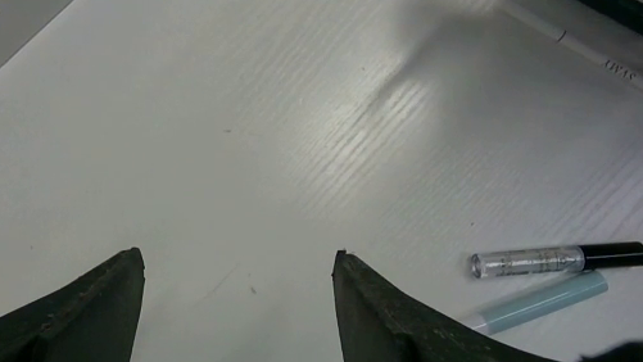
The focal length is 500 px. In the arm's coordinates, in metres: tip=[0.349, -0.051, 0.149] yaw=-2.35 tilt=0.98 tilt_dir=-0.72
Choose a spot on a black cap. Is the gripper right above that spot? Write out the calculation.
Black cap: at (615, 256)
Spot straight below the gripper: (272, 258)
Offset right in the image ≈ 0.187 m
Offset up in the image ≈ -0.001 m
Image right, in the arm's axes = (cos(yaw), sin(yaw)) = (cos(-2.35), sin(-2.35)) = (-0.703, -0.711)
Image up, in the arm's axes = (-sin(yaw), cos(yaw)) = (0.711, -0.703)
Move = offset right * image right + offset up * image up = 0.187 * (-0.703, -0.711) + (-0.001) * (0.711, -0.703) = (-0.132, -0.132) m
Target = tip + move = (0.349, -0.051) + (-0.132, -0.132) = (0.217, -0.183) m
Distance to move = sqrt((-0.132)^2 + (-0.132)^2) = 0.187 m
Lined up (within 0.02 m)? 0.187 >= 0.02, so no
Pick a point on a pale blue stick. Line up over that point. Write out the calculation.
Pale blue stick: at (531, 303)
Spot straight below the gripper: (272, 258)
Offset right in the image ≈ 0.143 m
Offset up in the image ≈ -0.026 m
Image right, in the arm's axes = (cos(yaw), sin(yaw)) = (cos(-2.35), sin(-2.35)) = (-0.703, -0.711)
Image up, in the arm's axes = (-sin(yaw), cos(yaw)) = (0.711, -0.703)
Move = offset right * image right + offset up * image up = 0.143 * (-0.703, -0.711) + (-0.026) * (0.711, -0.703) = (-0.119, -0.083) m
Target = tip + move = (0.349, -0.051) + (-0.119, -0.083) = (0.230, -0.134) m
Distance to move = sqrt((-0.119)^2 + (-0.083)^2) = 0.145 m
Lined up already (within 0.02 m)? 0.145 >= 0.02, so no
